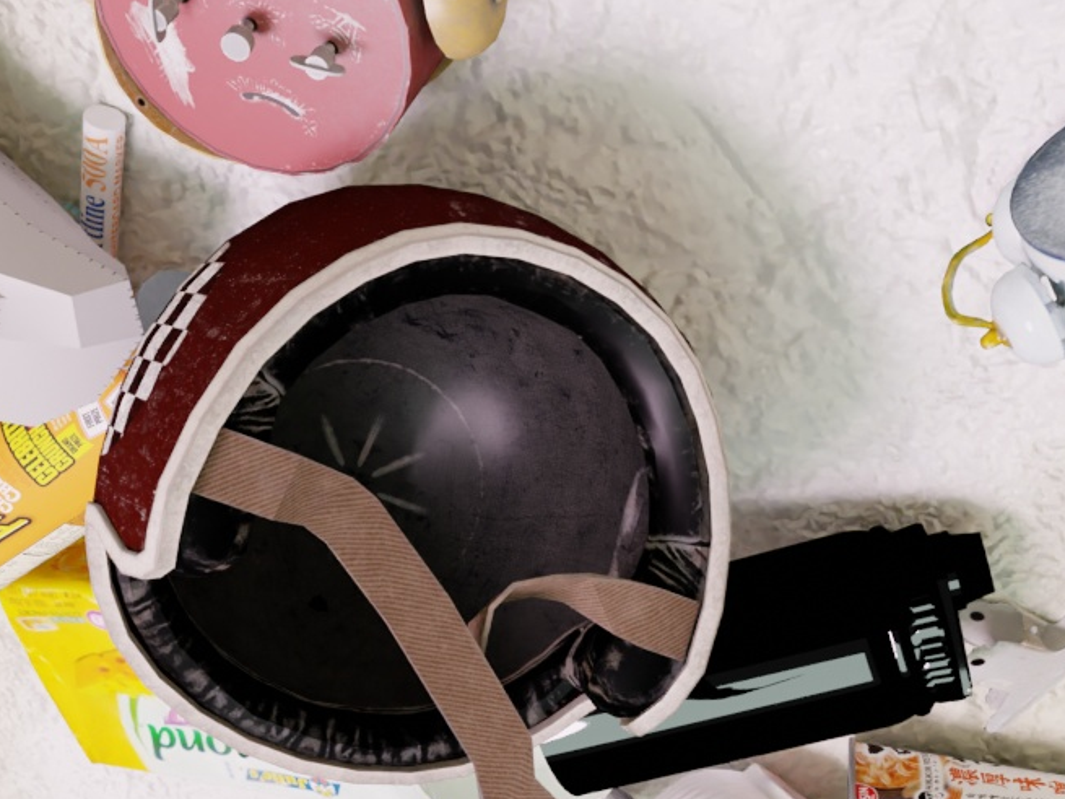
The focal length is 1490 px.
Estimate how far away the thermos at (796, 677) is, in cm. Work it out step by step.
Opposite edges: (543, 746), (963, 648)
Actual size across the line of sight ≈ 18.8 cm
Size in pixels = √((963 - 543)² + (746 - 648)²) = 431 px
Distance from the camera = focal length · actual size / size in pixels = 1490 · 18.8 / 431 = 65.0 cm
